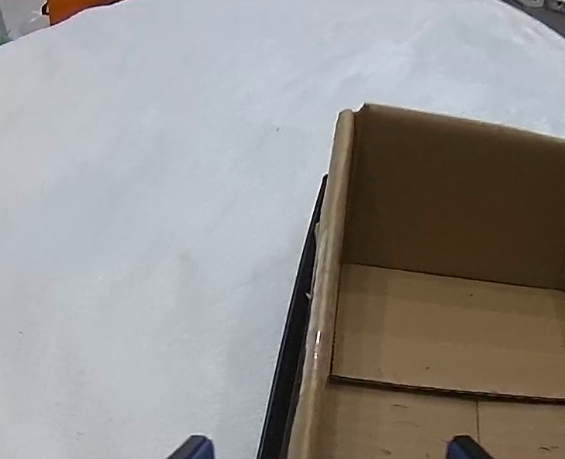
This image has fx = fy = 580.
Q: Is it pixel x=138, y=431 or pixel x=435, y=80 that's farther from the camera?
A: Pixel x=435, y=80
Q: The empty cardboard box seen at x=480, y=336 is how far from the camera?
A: 258 millimetres
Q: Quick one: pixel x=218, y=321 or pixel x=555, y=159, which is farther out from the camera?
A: Pixel x=218, y=321
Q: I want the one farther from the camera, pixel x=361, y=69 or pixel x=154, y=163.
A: Pixel x=361, y=69
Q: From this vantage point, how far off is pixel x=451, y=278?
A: 283 millimetres
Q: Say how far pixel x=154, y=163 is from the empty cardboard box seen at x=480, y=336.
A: 237 millimetres
